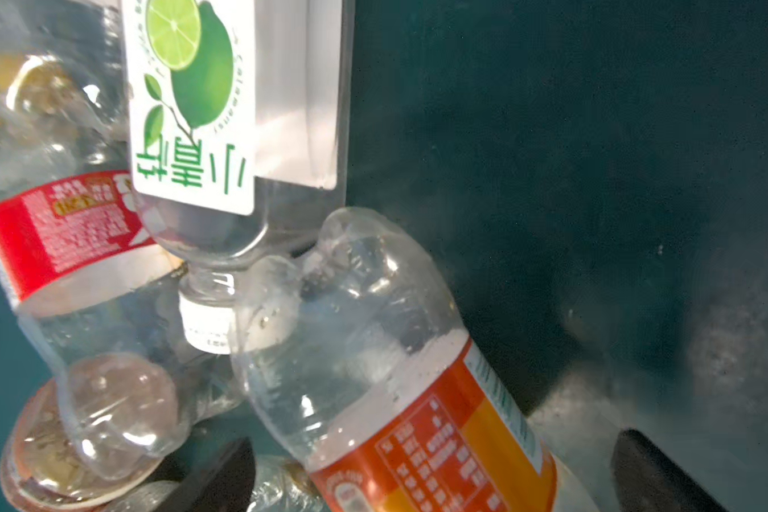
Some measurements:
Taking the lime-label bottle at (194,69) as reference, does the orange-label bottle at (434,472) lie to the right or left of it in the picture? Right.
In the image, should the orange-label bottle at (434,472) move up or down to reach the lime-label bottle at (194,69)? Up.
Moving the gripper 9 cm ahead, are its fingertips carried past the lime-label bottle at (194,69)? Yes.
